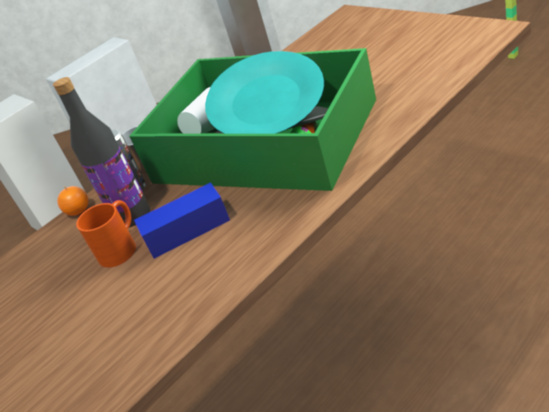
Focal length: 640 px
deeper object, the block @ (x=182, y=220) vs pixel (x=355, y=268): pixel (x=355, y=268)
depth of the mug @ (x=109, y=236): 1.1 meters
the bottle @ (x=101, y=155) depth from viewpoint: 1.1 meters
depth at the plate @ (x=264, y=93): 1.3 meters
pixel (x=456, y=208) vs pixel (x=224, y=117) nearer: pixel (x=224, y=117)
